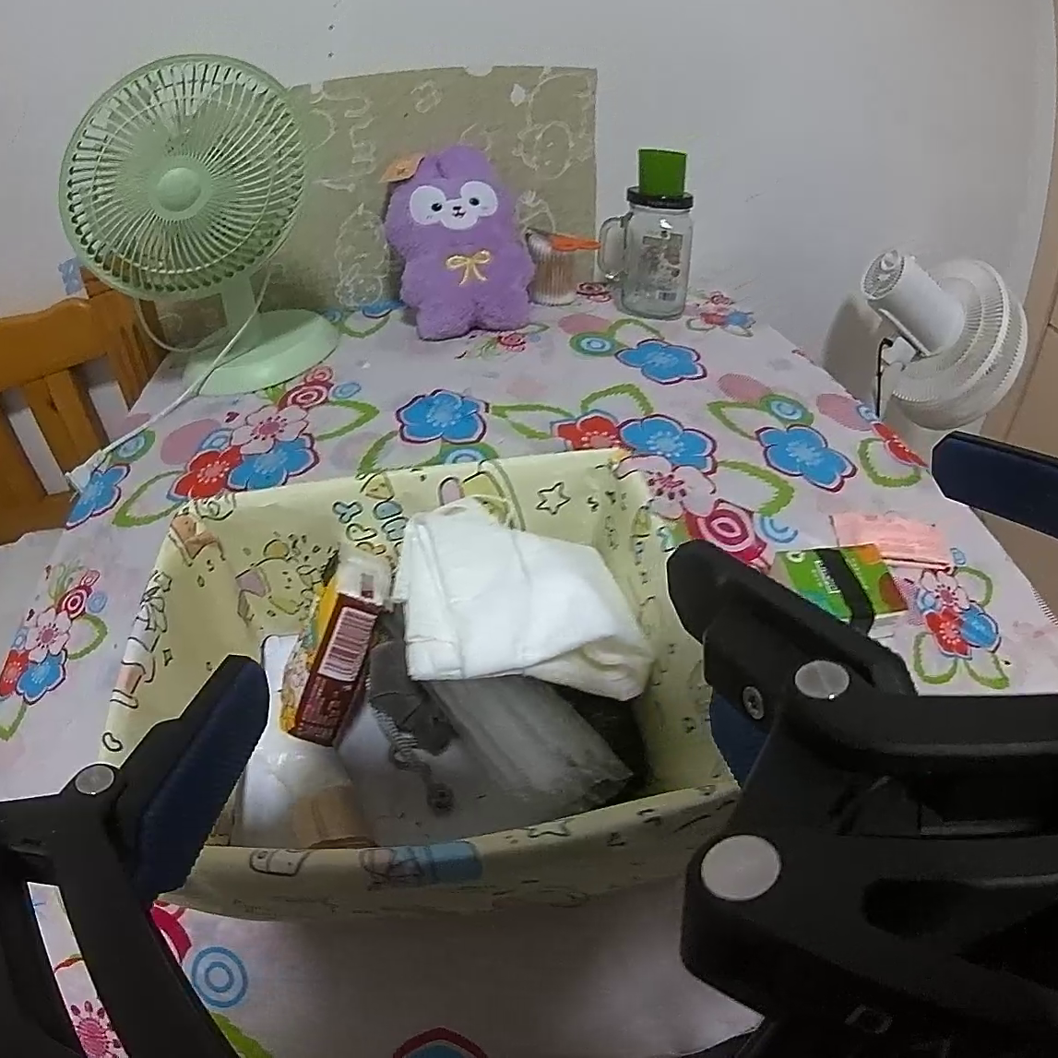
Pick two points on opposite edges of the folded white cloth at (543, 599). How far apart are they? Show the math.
Physical size ≈ 8.3 cm
Endpoints: (395, 584), (632, 609)
Apparent size = √((632 − 395)² + (609 − 584)²) = 238 px
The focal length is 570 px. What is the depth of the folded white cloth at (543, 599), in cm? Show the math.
Distance = focal length × physical size / apparent size = 570 × 8.3 / 238 = 19.9 cm
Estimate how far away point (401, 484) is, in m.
0.23
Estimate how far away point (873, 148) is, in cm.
58.8
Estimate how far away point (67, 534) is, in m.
0.36
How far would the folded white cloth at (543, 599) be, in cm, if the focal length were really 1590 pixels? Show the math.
Distance = focal length × physical size / apparent size = 1590 × 8.3 / 238 = 55.4 cm
